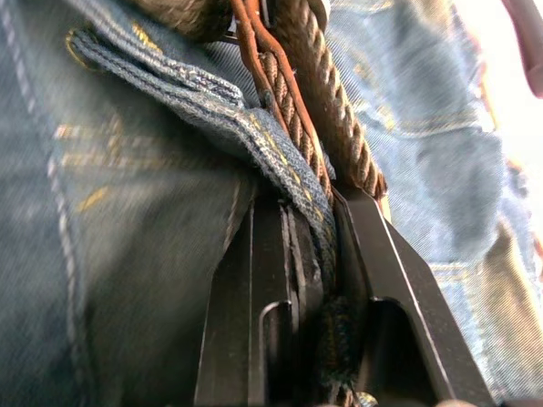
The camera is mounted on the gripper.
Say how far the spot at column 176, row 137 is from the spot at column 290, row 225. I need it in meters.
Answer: 0.044m.
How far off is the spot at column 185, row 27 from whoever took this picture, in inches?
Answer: 3.7in.
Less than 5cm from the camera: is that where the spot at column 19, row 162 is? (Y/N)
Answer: N.
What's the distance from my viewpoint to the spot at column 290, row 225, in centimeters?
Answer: 7.3cm.
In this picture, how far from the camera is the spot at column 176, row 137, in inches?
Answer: 3.8in.
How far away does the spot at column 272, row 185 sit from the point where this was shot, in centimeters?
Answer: 8.2cm.
